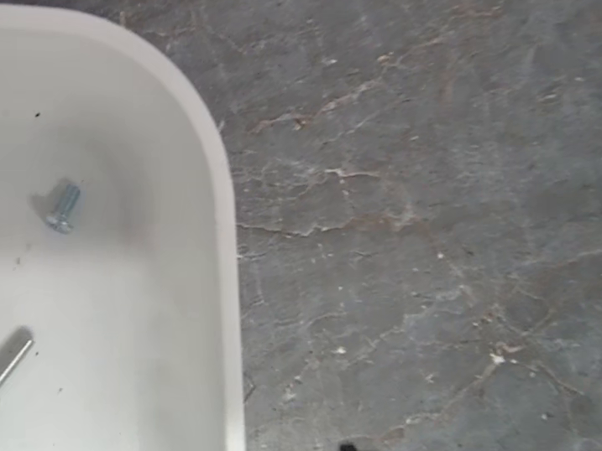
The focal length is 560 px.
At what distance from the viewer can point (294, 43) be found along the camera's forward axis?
229 millimetres

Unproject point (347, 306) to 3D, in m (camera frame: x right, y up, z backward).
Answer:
(0.015, -0.029, -0.240)

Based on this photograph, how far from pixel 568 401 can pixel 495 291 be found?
56 mm

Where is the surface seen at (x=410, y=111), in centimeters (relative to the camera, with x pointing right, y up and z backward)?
(4.2, 4.5, -25.3)

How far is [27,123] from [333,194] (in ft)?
0.401

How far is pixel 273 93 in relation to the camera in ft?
0.739

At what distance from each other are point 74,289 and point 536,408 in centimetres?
20.0

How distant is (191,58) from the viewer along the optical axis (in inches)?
8.26

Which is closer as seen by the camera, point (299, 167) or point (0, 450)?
point (0, 450)

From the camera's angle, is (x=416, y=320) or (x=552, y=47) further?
(x=552, y=47)

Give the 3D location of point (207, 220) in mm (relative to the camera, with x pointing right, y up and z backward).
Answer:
(-25, 1, -151)

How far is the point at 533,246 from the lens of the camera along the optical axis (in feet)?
0.918

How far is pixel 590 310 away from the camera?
0.960 feet

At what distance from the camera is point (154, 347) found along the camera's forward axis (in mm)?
196

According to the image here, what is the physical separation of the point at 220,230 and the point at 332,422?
11.8 cm

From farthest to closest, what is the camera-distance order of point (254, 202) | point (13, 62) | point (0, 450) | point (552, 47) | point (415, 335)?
point (552, 47) > point (415, 335) > point (254, 202) > point (0, 450) > point (13, 62)

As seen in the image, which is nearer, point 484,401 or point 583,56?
point 484,401

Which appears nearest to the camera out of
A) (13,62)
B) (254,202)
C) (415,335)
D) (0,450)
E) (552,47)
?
(13,62)

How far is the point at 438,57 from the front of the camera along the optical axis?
25.9cm

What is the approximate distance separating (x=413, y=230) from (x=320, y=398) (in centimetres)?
7.4

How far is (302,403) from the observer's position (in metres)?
0.231

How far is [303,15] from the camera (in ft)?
0.759

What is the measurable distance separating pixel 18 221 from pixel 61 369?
0.051 meters
